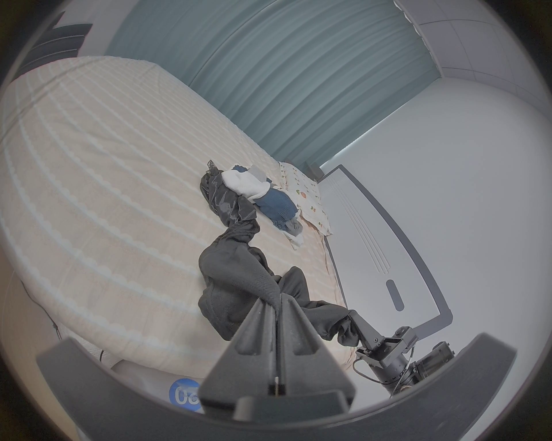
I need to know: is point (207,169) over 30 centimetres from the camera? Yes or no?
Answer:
yes
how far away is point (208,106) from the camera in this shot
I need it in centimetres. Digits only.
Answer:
91.7
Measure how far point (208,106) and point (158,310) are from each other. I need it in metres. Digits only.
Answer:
1.303
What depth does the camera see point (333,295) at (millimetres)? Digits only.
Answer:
679
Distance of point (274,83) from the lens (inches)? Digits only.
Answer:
44.2
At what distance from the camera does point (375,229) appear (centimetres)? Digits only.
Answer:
76.1
